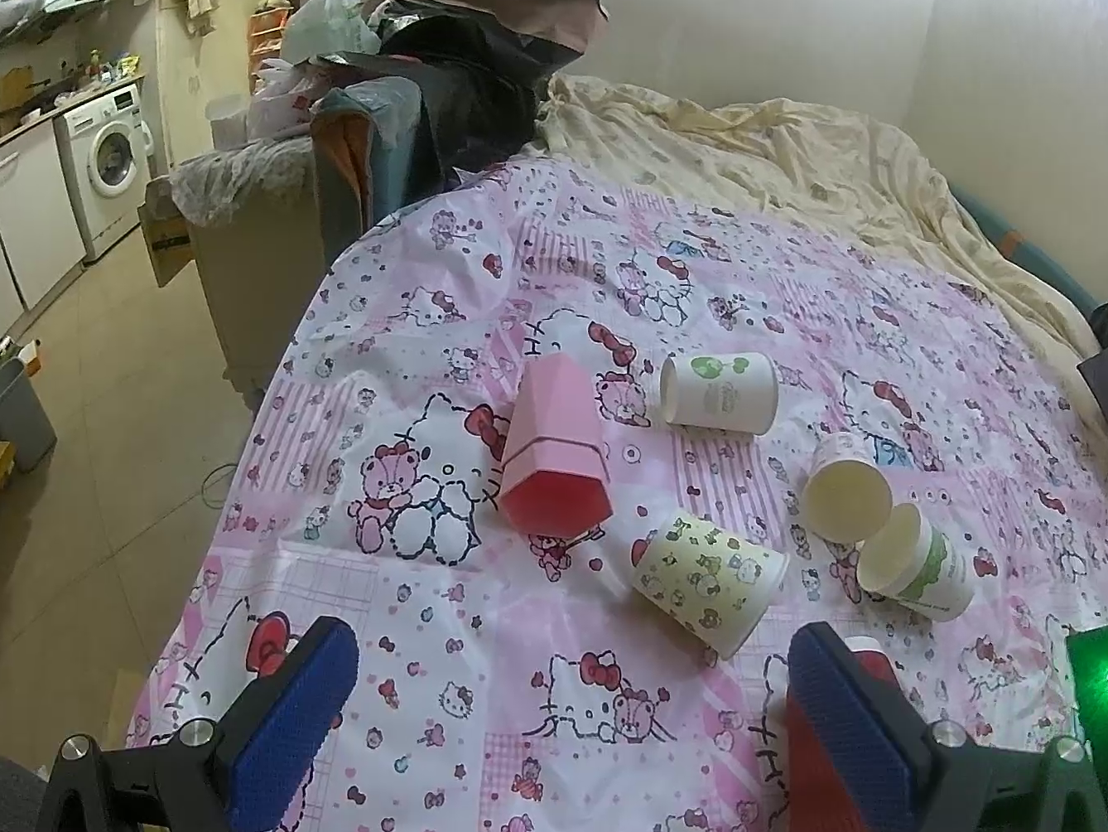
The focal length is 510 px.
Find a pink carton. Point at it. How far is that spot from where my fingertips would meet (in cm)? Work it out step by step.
Where the fingertips would meet: pixel (569, 610), depth ≈ 13.1 cm
Pink carton: pixel (551, 494), depth ≈ 28.7 cm
Forward = object depth - fingertip depth = 28.7 - 13.1 = 15.6 cm
Right of the fingertips ≈ -1.0 cm
Down from the fingertips ≈ -2.5 cm
Total distance = √(forward² + right² + down²) = √(15.6² + (-1.0)² + (-2.5)²) = 15.8 cm
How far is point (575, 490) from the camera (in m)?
0.287
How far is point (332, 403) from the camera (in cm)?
35.1
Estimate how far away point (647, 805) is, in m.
0.208
